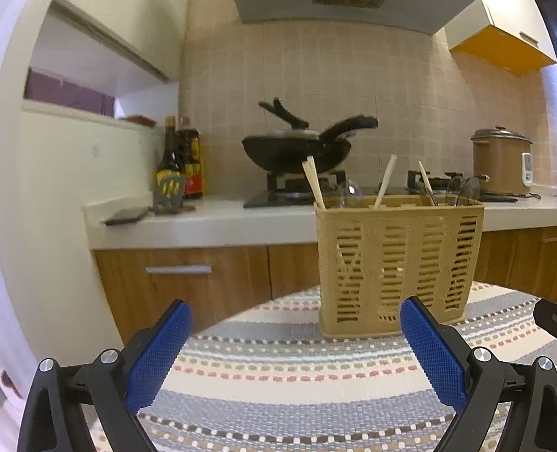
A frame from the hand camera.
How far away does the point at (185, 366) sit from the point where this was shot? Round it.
9 inches
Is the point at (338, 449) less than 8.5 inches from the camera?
yes
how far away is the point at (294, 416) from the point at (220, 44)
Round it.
47 inches
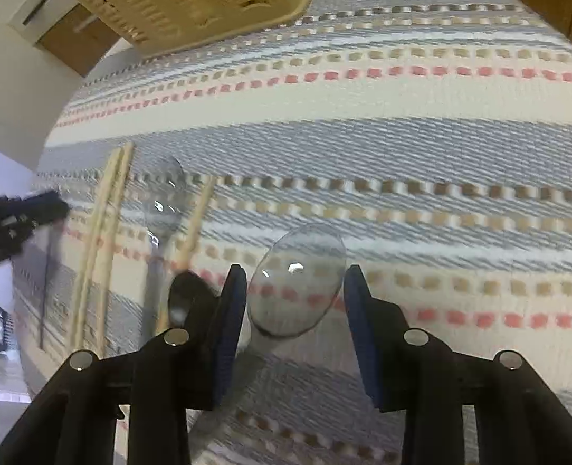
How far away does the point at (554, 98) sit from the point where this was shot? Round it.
4 inches
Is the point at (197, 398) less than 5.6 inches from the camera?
yes
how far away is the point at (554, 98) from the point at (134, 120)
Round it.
12 inches
